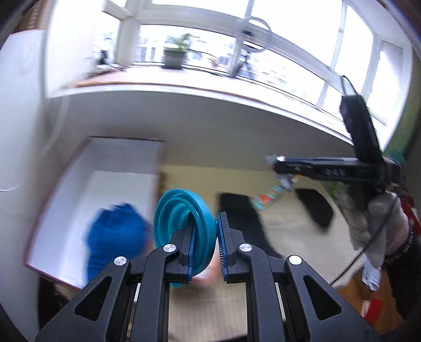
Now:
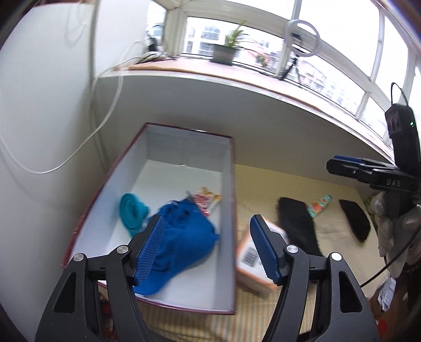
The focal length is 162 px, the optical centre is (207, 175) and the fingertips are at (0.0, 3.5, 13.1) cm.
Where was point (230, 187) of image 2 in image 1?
[155, 188]
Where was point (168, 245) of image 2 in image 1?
[103, 245]
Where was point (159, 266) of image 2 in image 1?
[100, 265]
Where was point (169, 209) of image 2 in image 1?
[107, 213]
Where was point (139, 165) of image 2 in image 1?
[85, 177]
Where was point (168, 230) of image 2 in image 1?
[102, 232]
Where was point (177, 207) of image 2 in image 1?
[116, 211]
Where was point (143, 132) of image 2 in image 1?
[88, 145]
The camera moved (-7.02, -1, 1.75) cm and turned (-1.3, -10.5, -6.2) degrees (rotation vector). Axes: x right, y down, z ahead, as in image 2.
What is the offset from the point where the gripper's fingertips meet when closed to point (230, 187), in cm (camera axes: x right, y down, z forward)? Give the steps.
In image 1: (155, 188)
Lens distortion: small
Corrected for the turn = (155, 188) rotated by (1.3, 10.5, 6.2) degrees = (185, 180)
Shift in x = 185 − 230 = -45 px
Pixels from centre = 185 − 207 = -22 px
Depth = (focal length × move right − pixels from centre × move ahead) / shift = (162 × (-7.02) − (-22) × 1.75) / (-45) = (-1137.24 − (-38.5)) / (-45) = -1098.74 / (-45) = 24.4 cm
Right of the camera = (x − centre x) × depth / focal length = (230 − 207) × 24.4 / 162 = 3.5 cm
Down from the camera = (y − centre y) × depth / focal length = (187 − 175) × 24.4 / 162 = 1.8 cm
From the fingertips = (right, down, depth) − fingertips = (3.5, 1.8, 24.4) − (0.0, 3.5, 13.1) = (3.5, -1.7, 11.3) cm
Would closing now pinch that exact spot? no
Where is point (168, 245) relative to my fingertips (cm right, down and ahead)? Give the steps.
In image 1: (103, 245)
Lens distortion: too large to triangulate
Estimated depth ≈ 19.9 cm
Right of the camera ≈ -5.3 cm
Down from the camera ≈ 9.5 cm
From the fingertips = (right, down, depth) − fingertips = (-5.3, 9.5, 19.9) − (0.0, 3.5, 13.1) = (-5.3, 6.0, 6.8) cm
Would closing now pinch that exact spot? no
